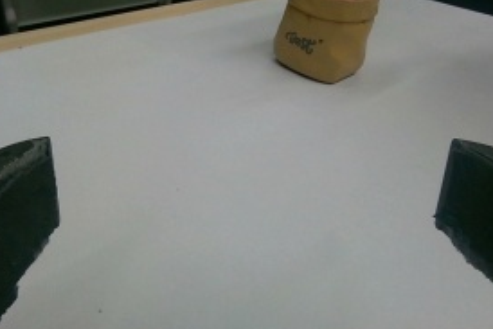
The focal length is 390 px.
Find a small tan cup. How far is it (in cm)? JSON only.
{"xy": [324, 27], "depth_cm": 32.9}
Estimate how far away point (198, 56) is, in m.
0.390
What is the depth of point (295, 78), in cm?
36.3
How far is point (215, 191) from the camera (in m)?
0.231
